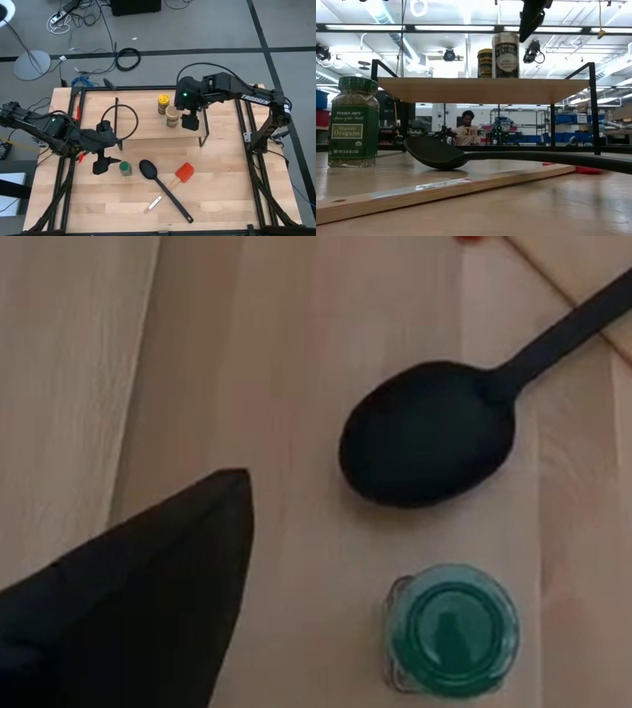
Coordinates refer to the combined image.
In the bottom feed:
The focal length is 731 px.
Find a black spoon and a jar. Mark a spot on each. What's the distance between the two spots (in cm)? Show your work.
Black spoon: at (423, 436), depth ≈ 36.0 cm
Jar: at (453, 628), depth ≈ 25.0 cm
Gap in the image plane ≈ 5.8 cm
Depth gap = 36.0 - 25.0 = 11.0 cm
Total distance = √(gap in the image plane² + depth gap²) = √(5.8² + 11.0²) = 12.4 cm
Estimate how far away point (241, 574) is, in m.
0.10
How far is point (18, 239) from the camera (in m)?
0.25
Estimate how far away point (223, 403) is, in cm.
38.7
